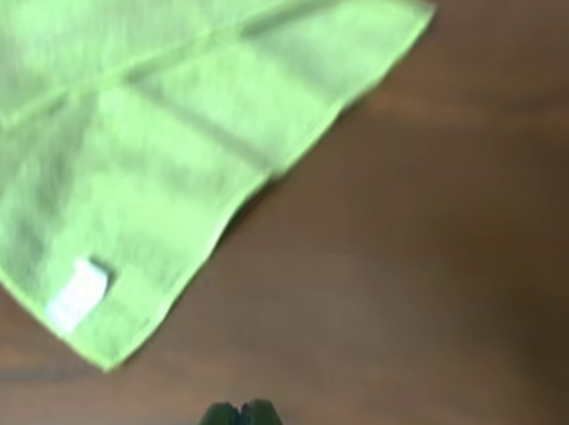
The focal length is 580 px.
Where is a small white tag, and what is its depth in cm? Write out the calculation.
Location: (78, 298)
Opposite edges: (58, 327), (98, 266)
Apparent size = sqrt((98 - 58)^2 + (327 - 266)^2) = 73 px
Physical size ≈ 3.9 cm
Distance = focal length * physical size / apparent size = 580 * 3.9 / 73 = 31.0 cm
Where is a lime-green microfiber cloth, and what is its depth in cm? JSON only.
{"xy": [91, 98], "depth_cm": 36.8}
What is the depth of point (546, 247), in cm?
30.3
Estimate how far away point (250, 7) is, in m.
0.379
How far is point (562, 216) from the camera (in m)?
0.308
